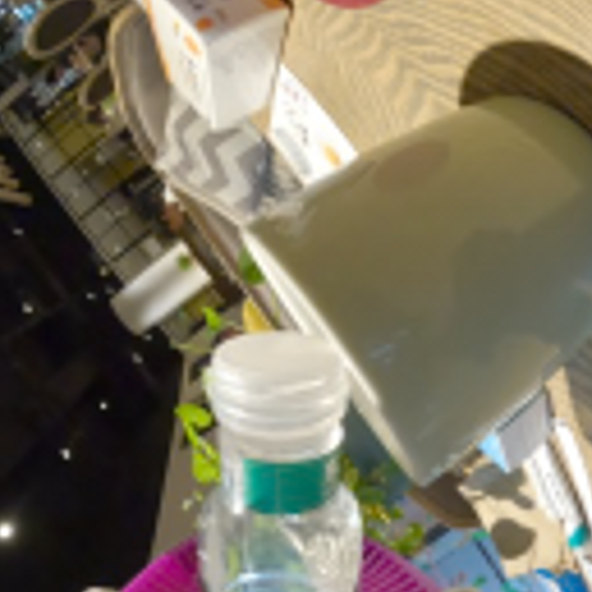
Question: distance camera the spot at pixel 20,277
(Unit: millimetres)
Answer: Around 3958 millimetres.

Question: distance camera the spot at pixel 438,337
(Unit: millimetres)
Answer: Around 73 millimetres.

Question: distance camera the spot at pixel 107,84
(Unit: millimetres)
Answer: Around 2303 millimetres.

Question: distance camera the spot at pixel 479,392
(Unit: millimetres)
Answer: Around 78 millimetres.

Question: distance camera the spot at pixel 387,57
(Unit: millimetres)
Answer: Around 147 millimetres.

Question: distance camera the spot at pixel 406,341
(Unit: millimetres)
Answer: Around 72 millimetres.

